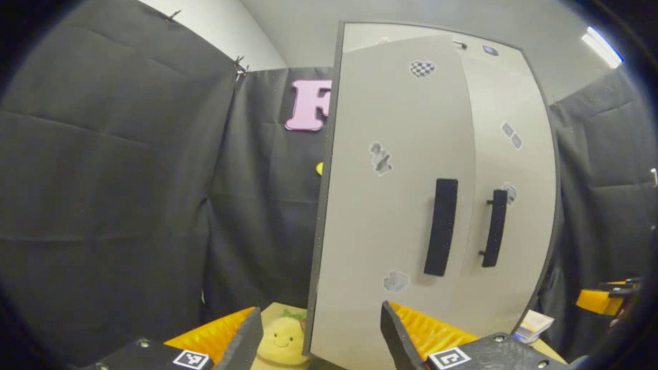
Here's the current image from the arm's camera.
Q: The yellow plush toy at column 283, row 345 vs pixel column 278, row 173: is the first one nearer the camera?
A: yes
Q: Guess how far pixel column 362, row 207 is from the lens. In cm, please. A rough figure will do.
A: It's about 40 cm away.
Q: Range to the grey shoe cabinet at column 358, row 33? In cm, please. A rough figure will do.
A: 46 cm from the camera.
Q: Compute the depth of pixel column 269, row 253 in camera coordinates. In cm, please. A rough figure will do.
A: 98 cm or so.
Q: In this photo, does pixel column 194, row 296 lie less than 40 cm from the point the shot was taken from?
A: no
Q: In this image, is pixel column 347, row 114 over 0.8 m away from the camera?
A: no
